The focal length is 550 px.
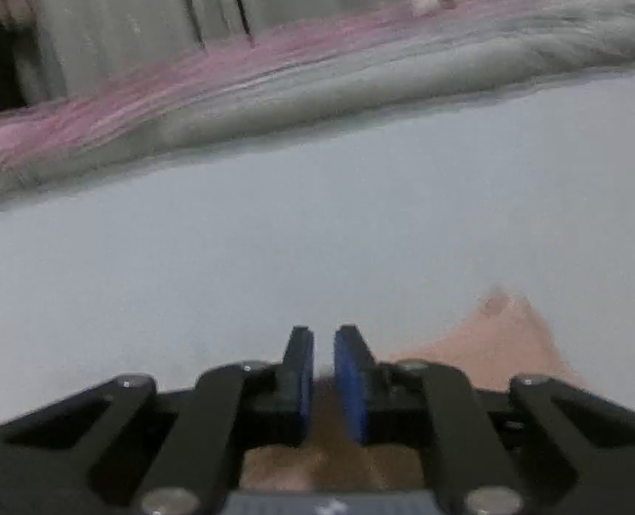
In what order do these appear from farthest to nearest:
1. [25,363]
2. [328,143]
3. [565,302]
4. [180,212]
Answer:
[328,143] → [180,212] → [25,363] → [565,302]

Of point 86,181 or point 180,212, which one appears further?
point 86,181

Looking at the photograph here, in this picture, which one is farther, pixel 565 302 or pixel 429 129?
pixel 429 129

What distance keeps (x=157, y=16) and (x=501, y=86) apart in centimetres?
187.3

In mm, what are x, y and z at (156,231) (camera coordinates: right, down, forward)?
(-157, -24, 522)

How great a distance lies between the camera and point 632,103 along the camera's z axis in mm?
496

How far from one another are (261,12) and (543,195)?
1.941 m

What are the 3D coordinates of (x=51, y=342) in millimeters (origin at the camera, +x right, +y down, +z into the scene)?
(-196, 65, 370)

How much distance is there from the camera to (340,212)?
0.445 metres

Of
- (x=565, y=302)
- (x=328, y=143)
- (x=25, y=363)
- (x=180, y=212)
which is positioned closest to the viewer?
(x=565, y=302)

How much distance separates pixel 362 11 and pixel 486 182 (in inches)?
71.73

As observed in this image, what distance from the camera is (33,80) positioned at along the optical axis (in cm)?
228.8

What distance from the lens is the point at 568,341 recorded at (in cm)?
23.9

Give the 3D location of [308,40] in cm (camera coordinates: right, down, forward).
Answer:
(-1.5, -32.6, 78.2)

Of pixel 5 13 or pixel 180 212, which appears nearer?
pixel 180 212

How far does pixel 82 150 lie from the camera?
0.755 meters

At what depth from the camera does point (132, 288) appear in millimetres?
418

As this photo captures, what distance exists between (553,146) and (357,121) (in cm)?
28.2

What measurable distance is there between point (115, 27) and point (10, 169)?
1.601m

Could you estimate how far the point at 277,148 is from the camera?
67.4 cm

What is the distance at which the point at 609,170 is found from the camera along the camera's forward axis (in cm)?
38.1

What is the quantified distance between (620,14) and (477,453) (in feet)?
2.391

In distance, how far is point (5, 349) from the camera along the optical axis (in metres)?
0.377
